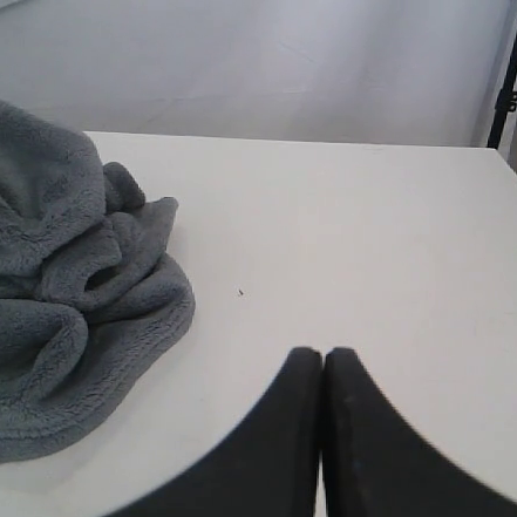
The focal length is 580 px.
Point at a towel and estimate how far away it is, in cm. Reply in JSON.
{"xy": [65, 293], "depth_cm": 32.9}
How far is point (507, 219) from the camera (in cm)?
56.6
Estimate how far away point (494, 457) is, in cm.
32.5
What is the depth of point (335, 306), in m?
0.429
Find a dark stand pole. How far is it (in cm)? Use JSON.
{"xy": [508, 99], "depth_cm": 111.5}
